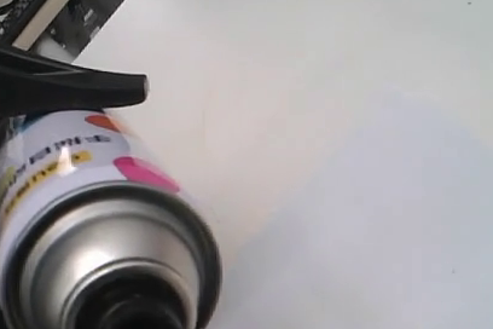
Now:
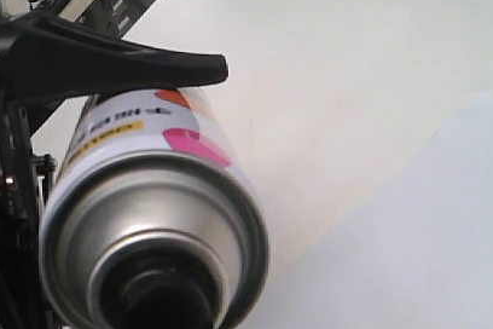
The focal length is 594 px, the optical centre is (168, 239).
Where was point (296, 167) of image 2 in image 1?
[241, 163]
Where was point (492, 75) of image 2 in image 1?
[404, 72]
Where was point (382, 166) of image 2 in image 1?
[312, 158]
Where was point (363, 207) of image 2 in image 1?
[296, 196]
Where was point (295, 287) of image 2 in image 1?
[239, 272]
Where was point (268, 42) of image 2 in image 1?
[217, 48]
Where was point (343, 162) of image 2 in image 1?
[280, 157]
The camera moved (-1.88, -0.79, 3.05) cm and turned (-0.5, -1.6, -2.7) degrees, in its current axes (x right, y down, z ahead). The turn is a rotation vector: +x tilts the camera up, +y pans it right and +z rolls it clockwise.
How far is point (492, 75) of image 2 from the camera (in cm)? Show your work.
Same point in image 1: (404, 72)
Lens distortion: small
With the camera's turn undone = (404, 72) rotated by (0.5, 1.6, 2.7) degrees = (432, 76)
Disparity in x = 432 - 492 = -60 px
Pixels from centre = 432 - 168 = 264 px
Depth = (focal length * move right - pixels from centre * move ahead) / disparity = (594 * (-1.88) - 264 * 3.05) / (-60) = (-1116.72 - 805.2) / (-60) = -1921.92 / (-60) = 32.0 cm
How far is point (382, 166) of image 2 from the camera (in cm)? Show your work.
Same point in image 1: (312, 158)
Lens distortion: small
With the camera's turn undone = (312, 158) rotated by (0.5, 1.6, 2.7) degrees = (334, 159)
Disparity in x = 334 - 382 = -48 px
Pixels from centre = 334 - 168 = 166 px
Depth = (focal length * move right - pixels from centre * move ahead) / disparity = (594 * (-1.88) - 166 * 3.05) / (-48) = (-1116.72 - 506.3) / (-48) = -1623.02 / (-48) = 33.8 cm
